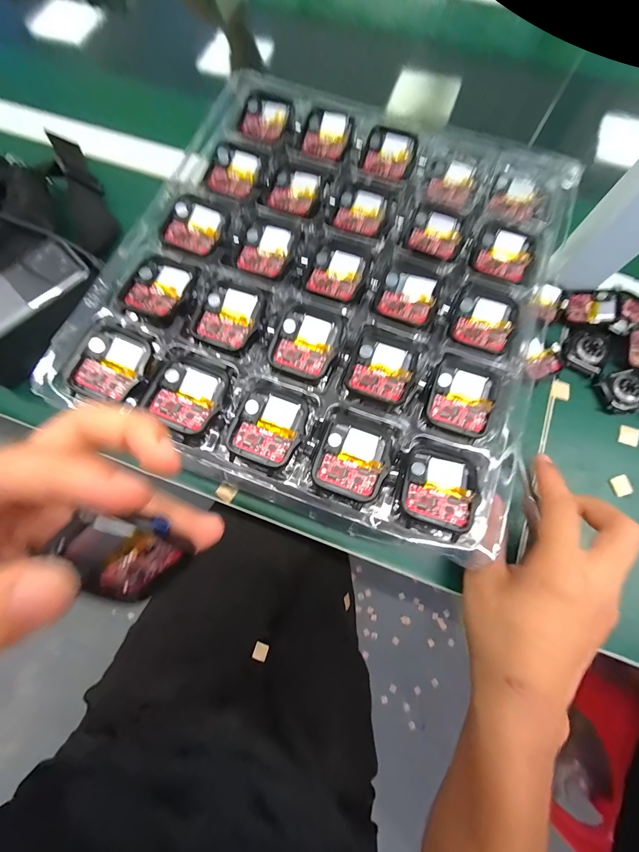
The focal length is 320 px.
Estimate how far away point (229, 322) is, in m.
0.194
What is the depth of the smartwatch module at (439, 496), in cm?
16.8
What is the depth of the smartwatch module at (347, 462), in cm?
17.6
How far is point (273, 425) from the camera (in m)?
0.177
